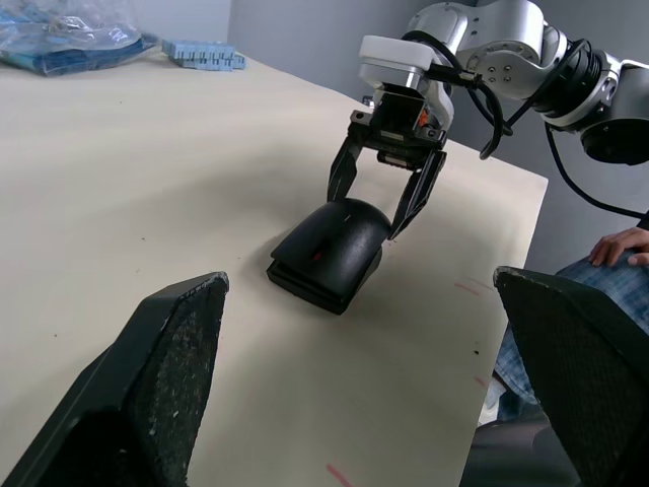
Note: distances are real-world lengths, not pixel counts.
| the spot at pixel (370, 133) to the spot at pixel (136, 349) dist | 0.291 metres. |
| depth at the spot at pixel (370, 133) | 0.323 metres. |
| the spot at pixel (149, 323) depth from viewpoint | 0.067 metres. |
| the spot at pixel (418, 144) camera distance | 0.314 metres. |
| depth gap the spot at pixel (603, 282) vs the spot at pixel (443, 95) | 0.551 metres. |
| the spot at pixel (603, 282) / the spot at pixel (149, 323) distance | 1.012 metres. |
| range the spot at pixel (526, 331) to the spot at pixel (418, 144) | 0.248 metres. |
